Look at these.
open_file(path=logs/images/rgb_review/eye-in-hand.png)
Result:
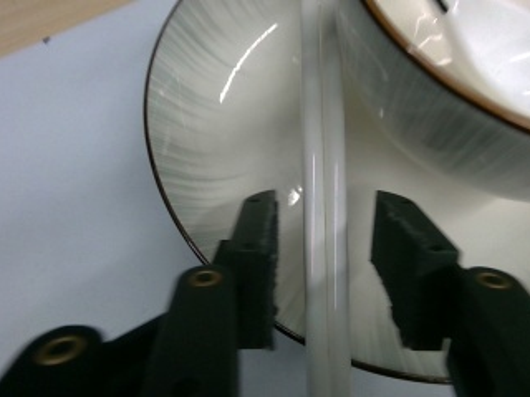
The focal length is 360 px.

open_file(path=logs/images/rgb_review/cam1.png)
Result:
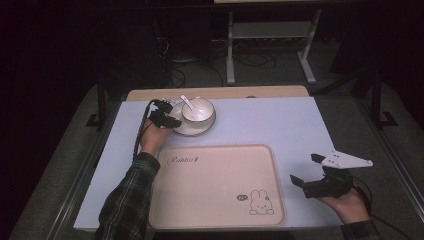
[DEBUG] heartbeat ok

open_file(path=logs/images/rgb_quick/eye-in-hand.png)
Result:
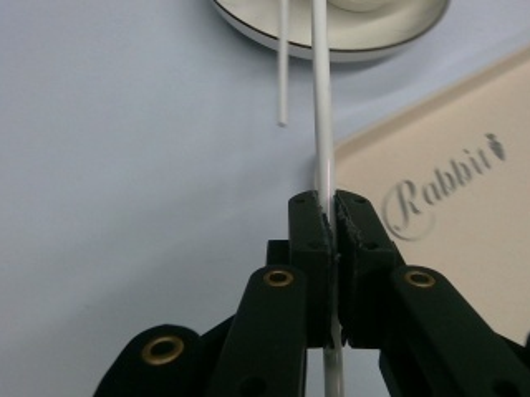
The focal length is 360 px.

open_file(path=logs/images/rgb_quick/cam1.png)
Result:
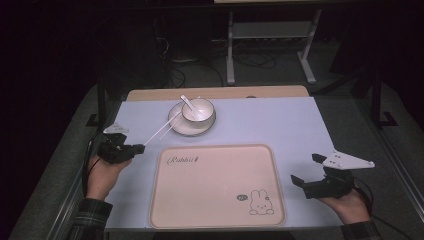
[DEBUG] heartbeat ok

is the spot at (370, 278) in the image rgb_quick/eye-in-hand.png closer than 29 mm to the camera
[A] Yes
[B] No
B
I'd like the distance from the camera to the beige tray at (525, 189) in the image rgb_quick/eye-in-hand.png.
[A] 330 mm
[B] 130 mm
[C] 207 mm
C
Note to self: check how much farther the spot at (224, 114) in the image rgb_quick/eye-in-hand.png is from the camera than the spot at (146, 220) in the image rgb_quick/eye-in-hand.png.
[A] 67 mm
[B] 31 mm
B
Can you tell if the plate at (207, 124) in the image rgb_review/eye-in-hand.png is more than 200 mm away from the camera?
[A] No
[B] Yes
A
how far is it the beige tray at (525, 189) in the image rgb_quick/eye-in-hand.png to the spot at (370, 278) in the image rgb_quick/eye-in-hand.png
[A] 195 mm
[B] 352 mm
A
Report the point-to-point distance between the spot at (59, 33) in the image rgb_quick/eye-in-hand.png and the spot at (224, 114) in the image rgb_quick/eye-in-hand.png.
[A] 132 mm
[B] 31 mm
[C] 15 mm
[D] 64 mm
A
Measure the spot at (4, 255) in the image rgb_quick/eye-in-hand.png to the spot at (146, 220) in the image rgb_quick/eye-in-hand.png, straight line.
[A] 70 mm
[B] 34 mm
A
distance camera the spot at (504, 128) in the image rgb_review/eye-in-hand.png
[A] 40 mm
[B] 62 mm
B
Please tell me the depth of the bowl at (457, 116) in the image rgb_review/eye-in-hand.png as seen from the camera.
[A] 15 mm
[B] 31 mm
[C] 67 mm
C
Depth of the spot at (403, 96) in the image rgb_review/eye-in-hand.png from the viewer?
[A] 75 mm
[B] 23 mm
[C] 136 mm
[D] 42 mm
A
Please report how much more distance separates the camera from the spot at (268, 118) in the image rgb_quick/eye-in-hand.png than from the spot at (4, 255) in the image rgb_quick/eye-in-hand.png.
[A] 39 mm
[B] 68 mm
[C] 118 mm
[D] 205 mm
A
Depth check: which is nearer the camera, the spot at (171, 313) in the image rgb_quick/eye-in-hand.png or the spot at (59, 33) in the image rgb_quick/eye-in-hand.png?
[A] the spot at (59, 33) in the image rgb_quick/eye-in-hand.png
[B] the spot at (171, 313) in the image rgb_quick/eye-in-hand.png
B
